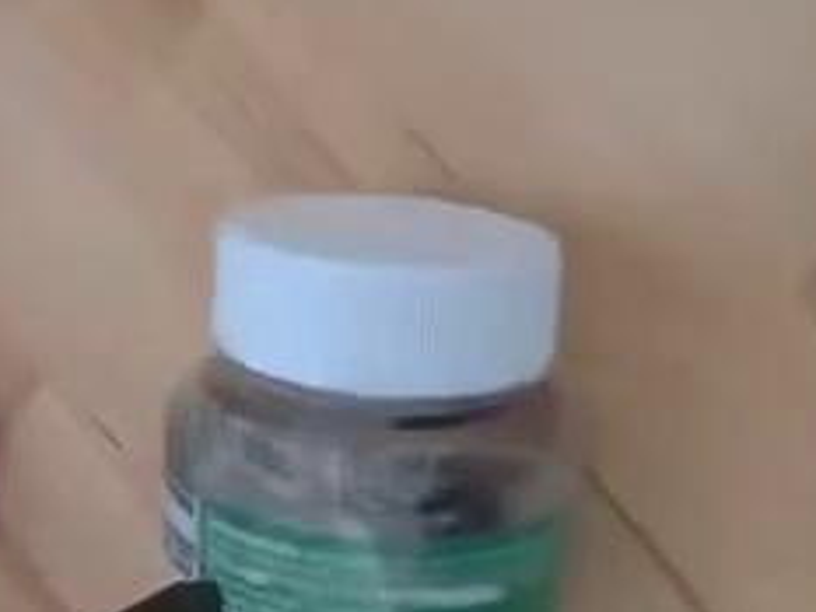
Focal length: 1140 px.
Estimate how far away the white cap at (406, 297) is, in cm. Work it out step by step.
Real span ~ 4.7 cm
Edge pixels: (215, 297), (558, 297)
Span in the image = 558 - 215 = 343 px
Distance = focal length * real span / span in the image = 1140 * 4.7 / 343 = 15.6 cm
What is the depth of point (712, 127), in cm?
17.3
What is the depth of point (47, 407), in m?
0.25
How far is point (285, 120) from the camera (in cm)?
20.5
